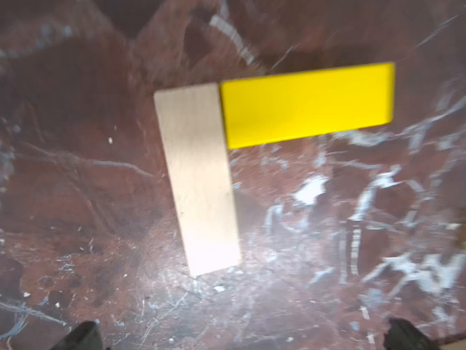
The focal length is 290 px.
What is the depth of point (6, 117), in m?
0.129
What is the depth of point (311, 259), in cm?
18.5
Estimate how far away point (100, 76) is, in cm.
13.4
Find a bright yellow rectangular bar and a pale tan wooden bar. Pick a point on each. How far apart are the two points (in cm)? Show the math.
Bright yellow rectangular bar: at (307, 105), depth: about 14.5 cm
Pale tan wooden bar: at (200, 178), depth: about 14.1 cm
Offset in the image plane: about 6.3 cm
Depth offset = 14.5 - 14.1 = 0.4 cm
Straight-line distance = sqrt(offset in the image plane^2 + depth offset^2) = sqrt(6.3^2 + 0.4^2) = 6.3 cm
